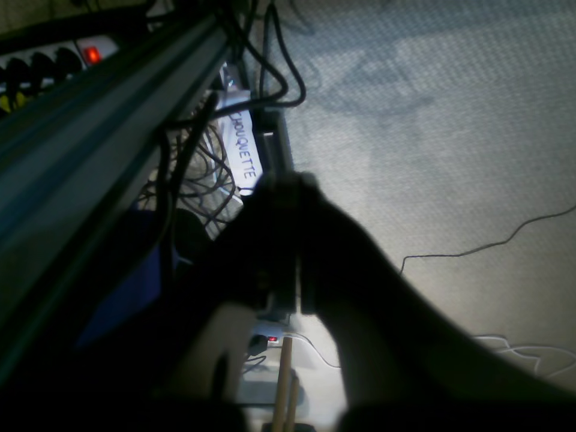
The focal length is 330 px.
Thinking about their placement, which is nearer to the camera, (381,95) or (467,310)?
(381,95)

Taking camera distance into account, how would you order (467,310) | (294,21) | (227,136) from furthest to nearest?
(467,310), (227,136), (294,21)

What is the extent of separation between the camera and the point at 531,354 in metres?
1.04

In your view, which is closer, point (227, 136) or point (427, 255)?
point (227, 136)

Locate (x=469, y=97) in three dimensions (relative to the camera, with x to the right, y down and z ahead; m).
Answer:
(0.321, -0.209, 0.575)

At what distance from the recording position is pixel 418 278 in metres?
0.86

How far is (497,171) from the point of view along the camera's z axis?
2.167 ft

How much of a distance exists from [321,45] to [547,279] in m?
0.81

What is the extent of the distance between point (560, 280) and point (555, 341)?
294mm

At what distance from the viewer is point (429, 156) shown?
0.65 m

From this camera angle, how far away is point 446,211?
72.6 cm

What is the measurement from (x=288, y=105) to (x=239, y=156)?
136 millimetres

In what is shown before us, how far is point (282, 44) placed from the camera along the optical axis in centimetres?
54.0

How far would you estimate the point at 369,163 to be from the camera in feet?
2.19

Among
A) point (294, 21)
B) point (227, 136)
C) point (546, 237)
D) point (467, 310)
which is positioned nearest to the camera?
point (294, 21)

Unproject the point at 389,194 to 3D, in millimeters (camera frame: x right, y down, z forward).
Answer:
(219, -46, 710)

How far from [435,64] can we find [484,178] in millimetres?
266

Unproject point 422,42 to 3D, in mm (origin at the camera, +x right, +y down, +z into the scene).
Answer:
(217, -280, 528)

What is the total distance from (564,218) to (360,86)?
55.7cm

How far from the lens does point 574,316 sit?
0.92 m

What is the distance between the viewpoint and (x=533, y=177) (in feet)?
2.18

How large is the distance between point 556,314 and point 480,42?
81.5 cm

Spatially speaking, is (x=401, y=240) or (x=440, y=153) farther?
(x=401, y=240)
